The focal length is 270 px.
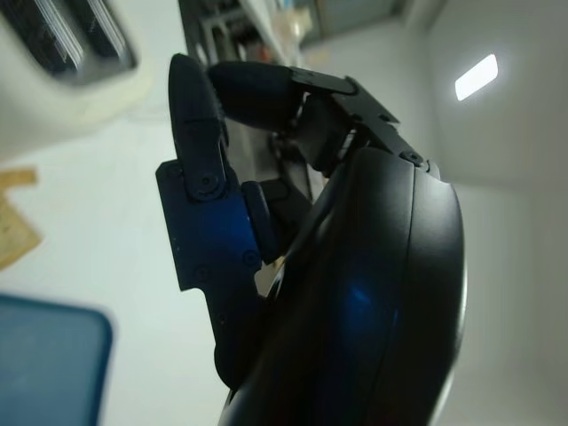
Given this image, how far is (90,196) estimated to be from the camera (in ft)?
1.049

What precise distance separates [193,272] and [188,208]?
1.7 centimetres

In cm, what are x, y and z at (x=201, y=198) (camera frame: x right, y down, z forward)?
(-2.0, -0.3, 7.0)

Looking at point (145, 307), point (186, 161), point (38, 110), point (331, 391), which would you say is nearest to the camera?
point (331, 391)

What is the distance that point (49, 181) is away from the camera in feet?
0.912

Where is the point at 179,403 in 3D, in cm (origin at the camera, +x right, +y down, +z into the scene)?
(-14.3, 28.6, 39.2)

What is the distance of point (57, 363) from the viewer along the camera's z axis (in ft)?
0.809

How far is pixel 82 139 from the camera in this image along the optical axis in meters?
0.326

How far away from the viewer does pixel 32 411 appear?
217 mm

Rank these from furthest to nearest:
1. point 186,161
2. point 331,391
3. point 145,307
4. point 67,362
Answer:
point 145,307
point 67,362
point 186,161
point 331,391

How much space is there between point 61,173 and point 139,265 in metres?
0.147

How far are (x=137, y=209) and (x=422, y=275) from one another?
0.401 metres

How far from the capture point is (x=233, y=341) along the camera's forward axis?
0.067m

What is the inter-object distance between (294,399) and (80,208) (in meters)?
0.342

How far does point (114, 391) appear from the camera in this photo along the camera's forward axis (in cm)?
29.5

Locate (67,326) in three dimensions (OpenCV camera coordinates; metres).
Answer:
(-0.208, 0.116, 0.263)

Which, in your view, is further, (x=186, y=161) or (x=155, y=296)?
(x=155, y=296)

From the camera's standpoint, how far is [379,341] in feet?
0.168

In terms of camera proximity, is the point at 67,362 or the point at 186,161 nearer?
the point at 186,161

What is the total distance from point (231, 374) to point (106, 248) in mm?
323

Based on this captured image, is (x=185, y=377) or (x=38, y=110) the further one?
(x=185, y=377)

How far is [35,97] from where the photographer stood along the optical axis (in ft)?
0.389

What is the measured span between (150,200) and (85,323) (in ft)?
0.622
